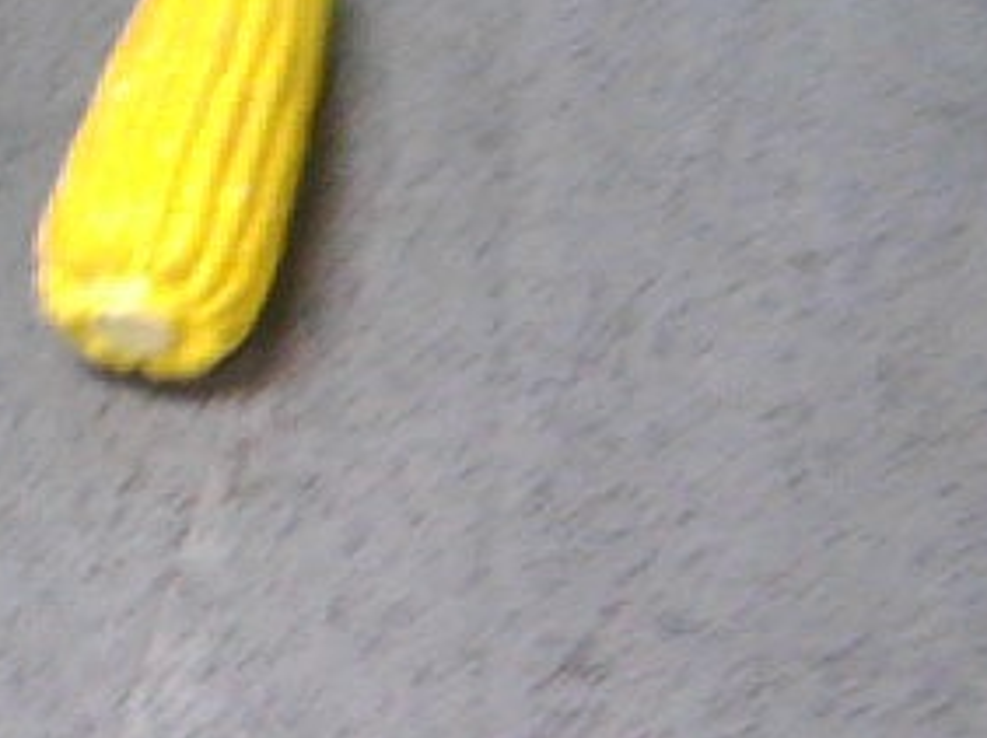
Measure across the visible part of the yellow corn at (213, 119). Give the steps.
Real size: about 4.9 cm
Edge pixels: (102, 76), (304, 155)
Size in pixels = sqrt((304 - 102)^2 + (155 - 76)^2) = 217 px
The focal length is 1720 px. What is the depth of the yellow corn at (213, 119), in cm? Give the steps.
Depth = focal length * real size / size in pixels = 1720 * 4.9 / 217 = 38.8 cm
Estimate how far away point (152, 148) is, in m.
0.37
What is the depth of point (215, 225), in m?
0.36
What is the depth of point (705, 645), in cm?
34.0
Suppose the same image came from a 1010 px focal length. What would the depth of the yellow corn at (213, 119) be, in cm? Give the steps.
Depth = focal length * real size / size in pixels = 1010 * 4.9 / 217 = 22.8 cm
